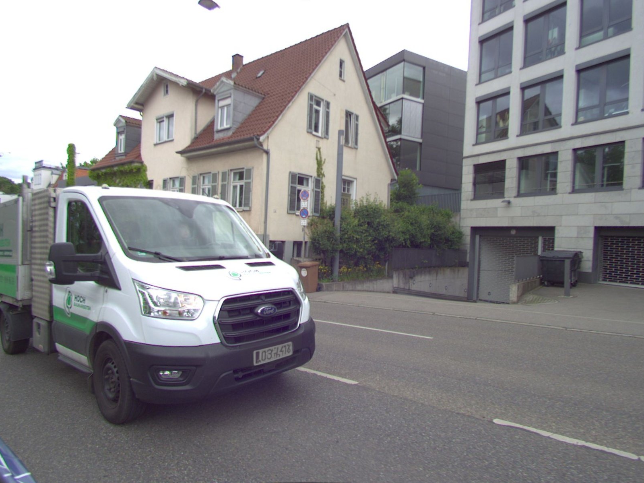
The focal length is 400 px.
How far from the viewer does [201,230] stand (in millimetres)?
5547

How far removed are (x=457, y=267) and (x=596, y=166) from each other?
843 centimetres

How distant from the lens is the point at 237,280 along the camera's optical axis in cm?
456

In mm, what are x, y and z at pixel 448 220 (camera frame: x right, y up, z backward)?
(7324, 1164, -23541)

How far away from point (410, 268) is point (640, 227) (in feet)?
31.0

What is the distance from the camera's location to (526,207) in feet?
67.8

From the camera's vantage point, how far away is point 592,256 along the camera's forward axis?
59.3ft

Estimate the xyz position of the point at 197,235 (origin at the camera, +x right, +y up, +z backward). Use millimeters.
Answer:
(-1695, 81, -5425)

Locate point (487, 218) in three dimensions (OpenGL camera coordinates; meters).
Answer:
(9.15, 1.24, -22.53)

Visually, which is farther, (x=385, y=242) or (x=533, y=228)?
(x=533, y=228)

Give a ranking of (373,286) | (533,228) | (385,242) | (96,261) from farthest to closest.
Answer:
(533,228) → (385,242) → (373,286) → (96,261)

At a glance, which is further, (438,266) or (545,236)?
(545,236)

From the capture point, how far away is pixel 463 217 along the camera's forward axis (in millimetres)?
23962

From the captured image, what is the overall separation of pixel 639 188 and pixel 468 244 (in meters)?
8.50

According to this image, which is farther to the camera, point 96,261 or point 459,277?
point 459,277

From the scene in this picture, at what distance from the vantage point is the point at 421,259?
20.3 m

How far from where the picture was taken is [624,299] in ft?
45.6

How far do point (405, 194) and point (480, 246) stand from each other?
575cm

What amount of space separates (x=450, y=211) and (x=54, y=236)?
21876mm

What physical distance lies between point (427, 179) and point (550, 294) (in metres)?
20.4

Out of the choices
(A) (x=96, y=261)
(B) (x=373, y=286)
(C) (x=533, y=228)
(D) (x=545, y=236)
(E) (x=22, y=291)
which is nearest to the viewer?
(A) (x=96, y=261)

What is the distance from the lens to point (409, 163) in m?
41.9

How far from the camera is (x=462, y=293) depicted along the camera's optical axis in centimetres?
2334
